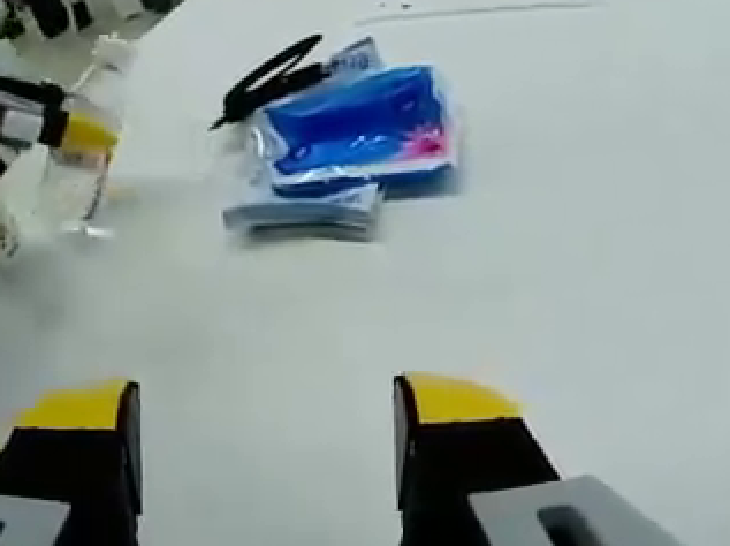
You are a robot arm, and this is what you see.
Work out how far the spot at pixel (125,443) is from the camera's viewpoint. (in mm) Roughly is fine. Roughly 83 mm.
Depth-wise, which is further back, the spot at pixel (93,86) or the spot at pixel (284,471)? The spot at pixel (93,86), it's more distant.
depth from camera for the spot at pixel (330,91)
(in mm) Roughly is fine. The camera is 342 mm from the spot at pixel (330,91).
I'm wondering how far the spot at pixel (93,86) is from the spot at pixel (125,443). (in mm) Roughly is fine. It's about 345 mm.
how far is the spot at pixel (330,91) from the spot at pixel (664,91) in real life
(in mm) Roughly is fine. Roughly 272 mm.
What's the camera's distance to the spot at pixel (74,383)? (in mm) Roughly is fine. 282 mm or so.
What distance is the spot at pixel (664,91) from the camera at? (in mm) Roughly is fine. About 316 mm.
